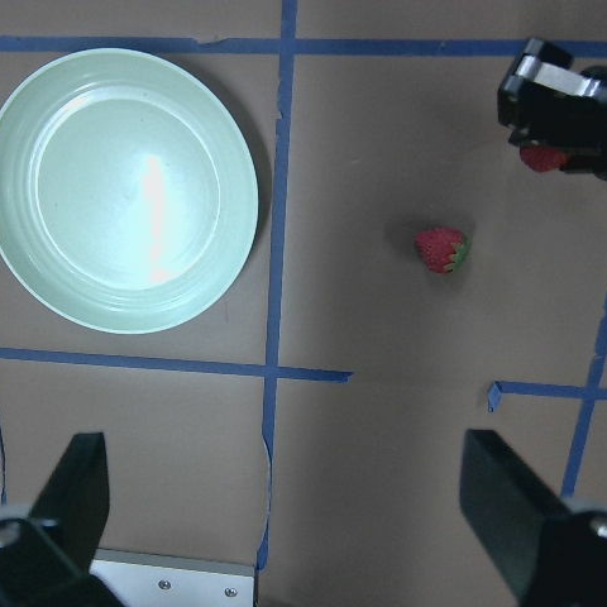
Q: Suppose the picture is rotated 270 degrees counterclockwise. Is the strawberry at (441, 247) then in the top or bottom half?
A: bottom
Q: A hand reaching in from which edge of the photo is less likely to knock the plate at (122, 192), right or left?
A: right
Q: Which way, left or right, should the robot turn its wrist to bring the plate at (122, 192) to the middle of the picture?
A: left
